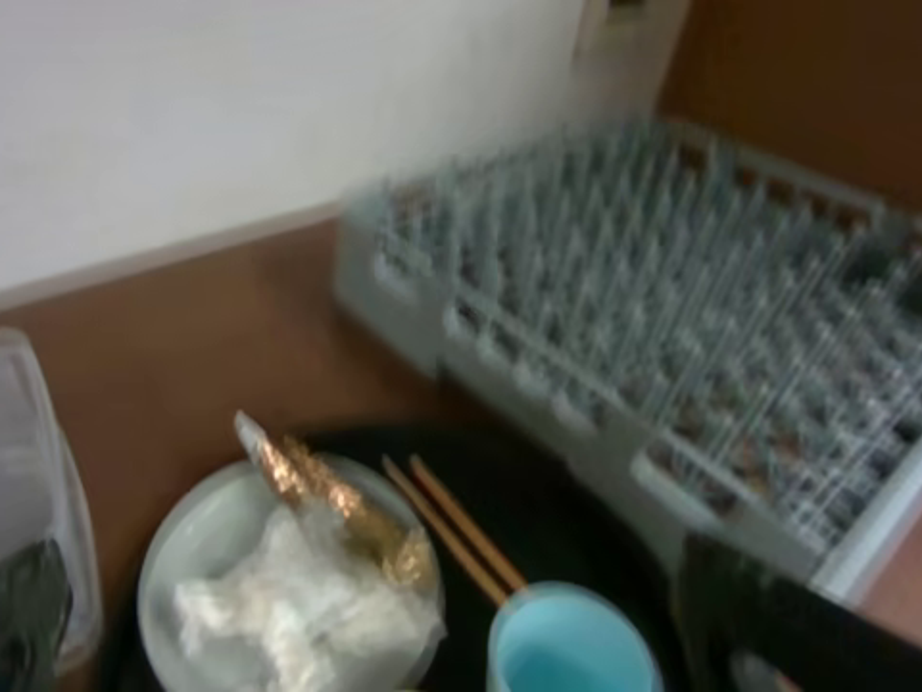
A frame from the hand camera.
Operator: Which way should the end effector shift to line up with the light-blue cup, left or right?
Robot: Right
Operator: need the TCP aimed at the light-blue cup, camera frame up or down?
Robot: Down
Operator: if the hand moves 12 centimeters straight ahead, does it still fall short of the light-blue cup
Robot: Yep
